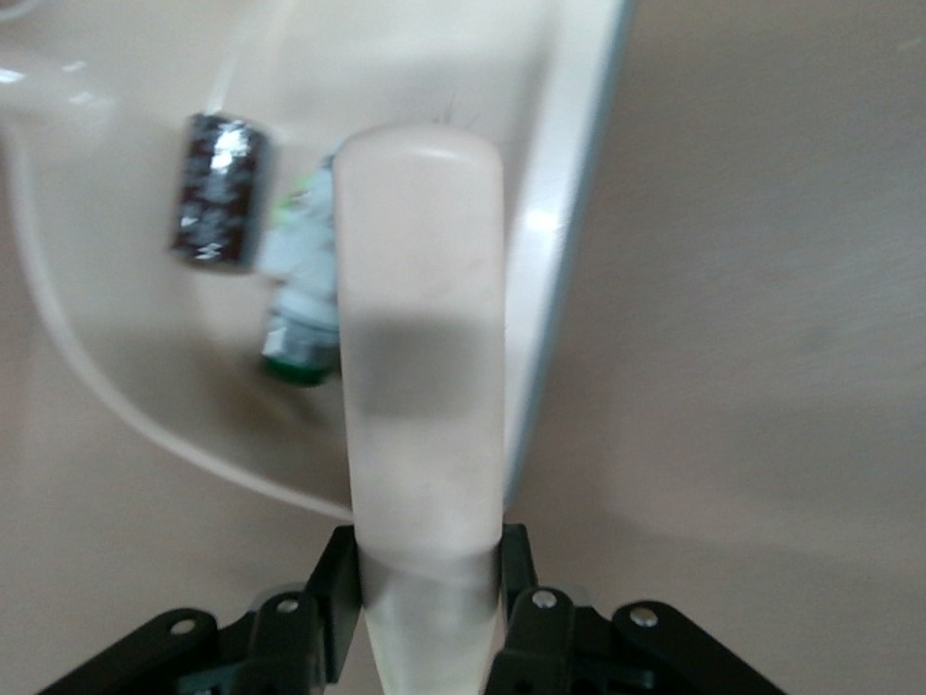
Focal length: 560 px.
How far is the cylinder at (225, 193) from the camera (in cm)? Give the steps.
Actual size ≈ 3.3 cm
Endpoints: (181, 187), (266, 199)
Apparent size = √((266 - 181)² + (199 - 187)²) = 86 px
Depth = focal length · actual size / apparent size = 560 · 3.3 / 86 = 21.5 cm
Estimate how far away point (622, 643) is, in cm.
10.5
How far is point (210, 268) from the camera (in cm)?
23.4
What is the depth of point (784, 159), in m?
0.179
